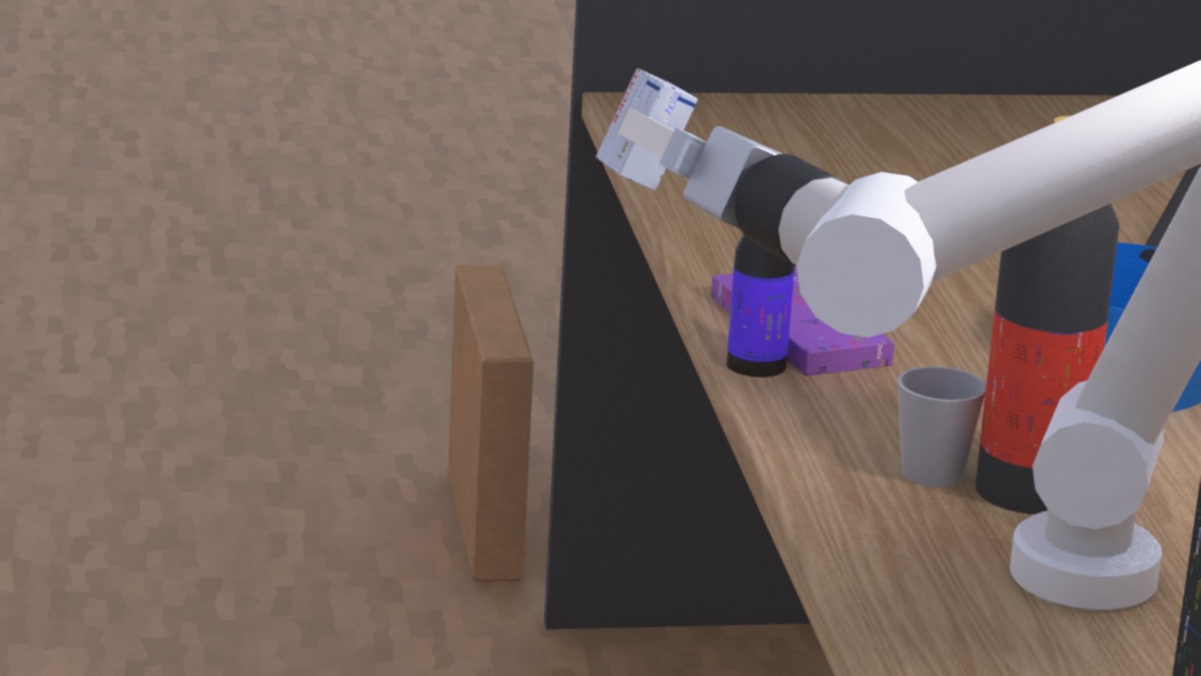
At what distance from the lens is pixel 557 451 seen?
3470mm

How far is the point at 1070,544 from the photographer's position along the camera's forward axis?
2196 mm

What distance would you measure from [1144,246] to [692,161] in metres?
0.703

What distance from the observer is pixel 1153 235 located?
267.3cm

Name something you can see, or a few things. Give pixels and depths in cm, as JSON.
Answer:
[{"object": "bottle", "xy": [1041, 346], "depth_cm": 228.7}, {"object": "cup", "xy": [937, 422], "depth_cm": 235.0}]

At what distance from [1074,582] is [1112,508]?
0.208 ft

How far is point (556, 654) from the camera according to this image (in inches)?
137.78

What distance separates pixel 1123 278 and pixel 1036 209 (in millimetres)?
731

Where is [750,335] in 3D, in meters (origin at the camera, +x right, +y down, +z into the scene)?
(0.129, -0.002, 2.557)

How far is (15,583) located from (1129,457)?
1829mm

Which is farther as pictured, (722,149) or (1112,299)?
(1112,299)

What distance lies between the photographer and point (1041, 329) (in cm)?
228.3

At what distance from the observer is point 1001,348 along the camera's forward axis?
231.2cm

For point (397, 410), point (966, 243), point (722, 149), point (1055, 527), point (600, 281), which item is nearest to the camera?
point (966, 243)

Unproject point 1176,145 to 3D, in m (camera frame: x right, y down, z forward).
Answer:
(0.386, -0.129, 1.988)

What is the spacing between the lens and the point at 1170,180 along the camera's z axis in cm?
312.7

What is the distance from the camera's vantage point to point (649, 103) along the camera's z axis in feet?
7.174

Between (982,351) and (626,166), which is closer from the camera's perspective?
(626,166)
